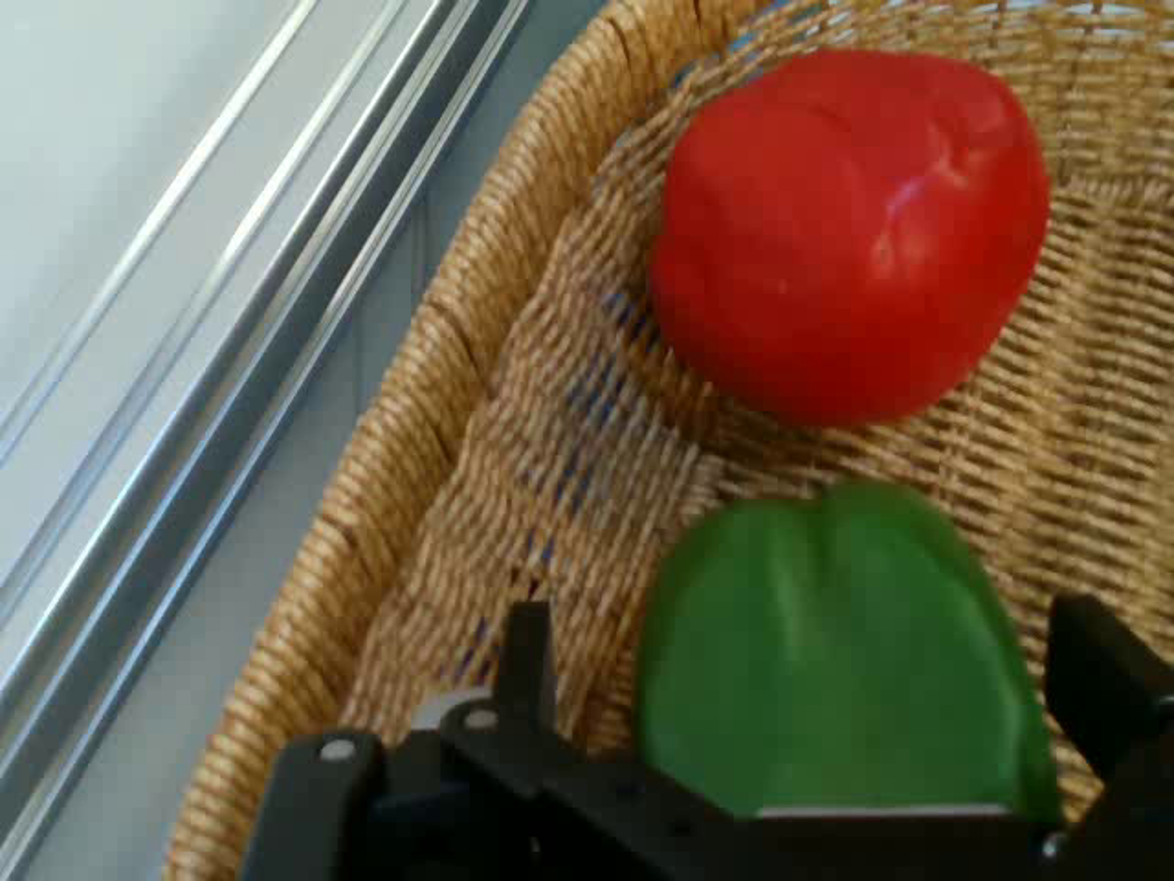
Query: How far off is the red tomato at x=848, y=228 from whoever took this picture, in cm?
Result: 19.8 cm
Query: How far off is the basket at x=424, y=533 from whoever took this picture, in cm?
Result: 20.5 cm
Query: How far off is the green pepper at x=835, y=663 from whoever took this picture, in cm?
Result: 16.9 cm
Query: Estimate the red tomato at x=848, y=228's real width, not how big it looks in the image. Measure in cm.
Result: 7.4 cm
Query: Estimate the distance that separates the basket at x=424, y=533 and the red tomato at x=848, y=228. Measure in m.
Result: 0.094 m
